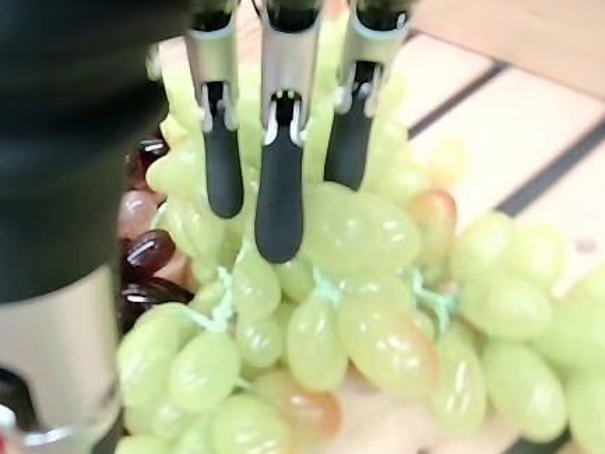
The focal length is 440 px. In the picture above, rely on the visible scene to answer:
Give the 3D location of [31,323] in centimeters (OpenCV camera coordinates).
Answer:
(-3.8, 1.4, 5.7)

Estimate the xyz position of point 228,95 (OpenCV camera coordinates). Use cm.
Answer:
(-2.2, -4.0, 13.1)

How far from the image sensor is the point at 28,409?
6.4 centimetres

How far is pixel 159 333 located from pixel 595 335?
0.464 feet

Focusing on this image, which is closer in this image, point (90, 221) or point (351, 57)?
point (90, 221)

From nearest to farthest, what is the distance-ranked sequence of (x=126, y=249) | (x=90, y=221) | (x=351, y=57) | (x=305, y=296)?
(x=90, y=221) → (x=351, y=57) → (x=305, y=296) → (x=126, y=249)

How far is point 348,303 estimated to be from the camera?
14.4cm

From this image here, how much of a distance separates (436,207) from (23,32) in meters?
0.164

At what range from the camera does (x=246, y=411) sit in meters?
0.141

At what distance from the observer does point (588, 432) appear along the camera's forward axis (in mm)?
157

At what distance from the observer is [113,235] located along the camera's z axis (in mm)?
63

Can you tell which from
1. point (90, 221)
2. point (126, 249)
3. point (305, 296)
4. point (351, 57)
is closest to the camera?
point (90, 221)

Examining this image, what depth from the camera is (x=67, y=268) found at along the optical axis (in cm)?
5.7

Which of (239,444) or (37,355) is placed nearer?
(37,355)

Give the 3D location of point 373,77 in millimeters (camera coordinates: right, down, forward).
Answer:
(19, -41, 127)

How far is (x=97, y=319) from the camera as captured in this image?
0.213 ft

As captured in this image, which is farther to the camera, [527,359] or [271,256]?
[527,359]

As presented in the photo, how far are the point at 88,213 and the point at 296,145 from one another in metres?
0.071

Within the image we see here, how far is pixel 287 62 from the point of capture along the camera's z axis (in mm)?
108

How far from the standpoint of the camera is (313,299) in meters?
0.148

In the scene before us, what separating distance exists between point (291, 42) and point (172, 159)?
0.251 feet

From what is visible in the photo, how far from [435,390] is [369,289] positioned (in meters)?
0.045
